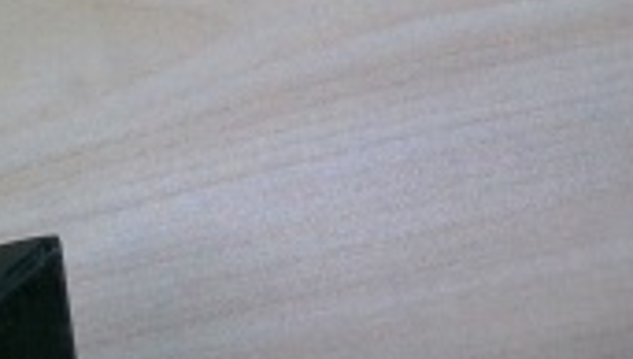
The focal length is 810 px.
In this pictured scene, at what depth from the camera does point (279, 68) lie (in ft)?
0.43

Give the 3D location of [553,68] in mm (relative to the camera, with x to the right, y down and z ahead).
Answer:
(38, -17, 126)

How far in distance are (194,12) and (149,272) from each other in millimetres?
45

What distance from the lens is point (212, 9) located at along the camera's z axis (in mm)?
139

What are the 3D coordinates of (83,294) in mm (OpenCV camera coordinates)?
(-34, 17, 122)

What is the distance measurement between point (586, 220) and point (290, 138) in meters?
0.05

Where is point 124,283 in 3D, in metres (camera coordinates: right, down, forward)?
(-0.028, 0.016, 0.122)

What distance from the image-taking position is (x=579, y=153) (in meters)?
0.12

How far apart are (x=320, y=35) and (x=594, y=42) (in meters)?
0.04

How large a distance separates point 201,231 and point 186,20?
37 millimetres

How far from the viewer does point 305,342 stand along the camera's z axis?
11.4 cm

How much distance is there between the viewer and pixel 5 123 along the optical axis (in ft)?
0.45

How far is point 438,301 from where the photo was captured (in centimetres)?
11.4

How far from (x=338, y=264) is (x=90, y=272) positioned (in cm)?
3.7

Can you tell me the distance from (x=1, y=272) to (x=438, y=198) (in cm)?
6.2

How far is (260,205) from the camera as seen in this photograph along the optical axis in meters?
0.12

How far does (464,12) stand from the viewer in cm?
13.2

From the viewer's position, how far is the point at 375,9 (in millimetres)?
135
